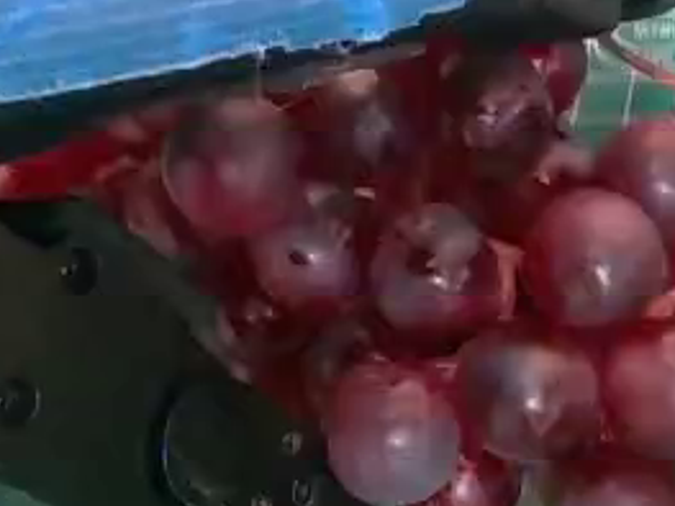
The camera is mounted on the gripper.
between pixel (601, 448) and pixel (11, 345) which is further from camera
pixel (601, 448)
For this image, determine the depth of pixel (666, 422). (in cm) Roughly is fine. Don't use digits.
eleven centimetres
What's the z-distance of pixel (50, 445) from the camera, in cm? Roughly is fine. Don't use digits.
eight centimetres
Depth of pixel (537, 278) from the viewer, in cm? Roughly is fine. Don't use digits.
twelve centimetres
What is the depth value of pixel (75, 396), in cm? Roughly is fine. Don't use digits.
nine centimetres
